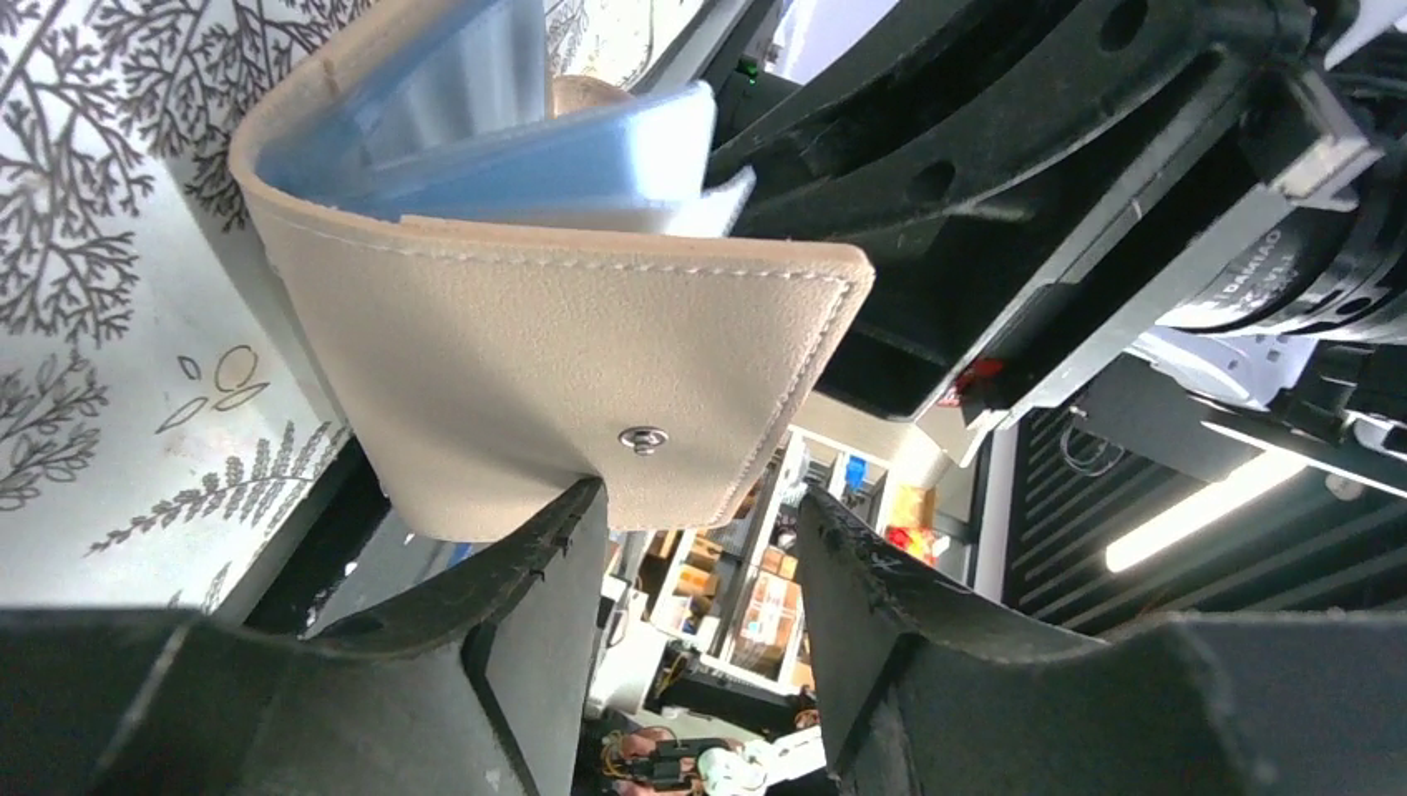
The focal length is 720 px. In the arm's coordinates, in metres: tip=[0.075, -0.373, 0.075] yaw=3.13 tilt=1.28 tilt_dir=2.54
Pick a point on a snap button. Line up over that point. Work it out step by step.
Snap button: pixel (644, 438)
Where the gripper would land: (696, 495)
Error right in the image ≈ 0.006 m (measured parallel to the ground, though from here the point appears left of the landing spot)
Error up in the image ≈ 0.028 m
Image right, in the arm's axes = (cos(yaw), sin(yaw)) = (cos(3.13), sin(3.13)) = (-1.000, 0.012)
Image up, in the arm's axes = (-sin(yaw), cos(yaw)) = (-0.012, -1.000)
Move = error right × image right + error up × image up = 0.006 × (-1.000, 0.012) + 0.028 × (-0.012, -1.000) = (-0.006, -0.028) m
New position = tip + move = (0.075, -0.373) + (-0.006, -0.028) = (0.069, -0.401) m
Length of the move = √((-0.006)² + (-0.028)²) = 0.029 m
Lined up to begin with (within 0.02 m)? 0.029 ≥ 0.02, so no
